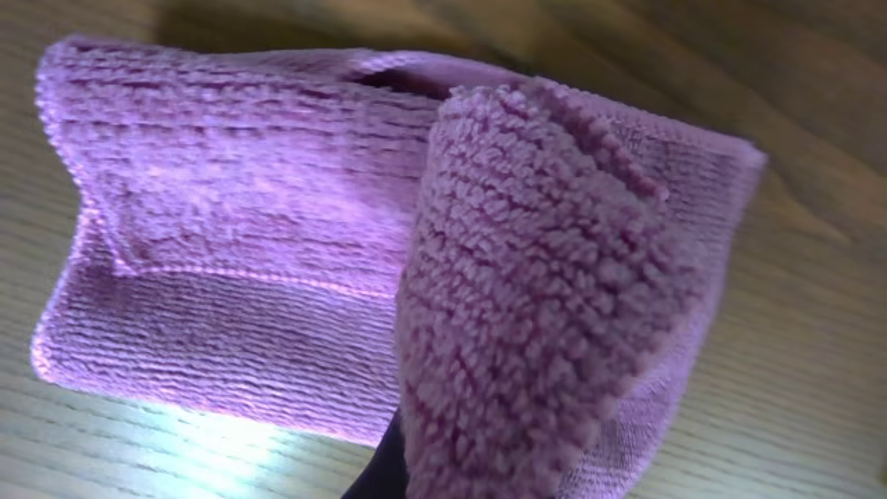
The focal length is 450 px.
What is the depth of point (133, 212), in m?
0.12
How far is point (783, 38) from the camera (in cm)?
13.2
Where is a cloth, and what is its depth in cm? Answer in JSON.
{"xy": [297, 175], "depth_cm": 11.1}
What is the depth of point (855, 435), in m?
0.17
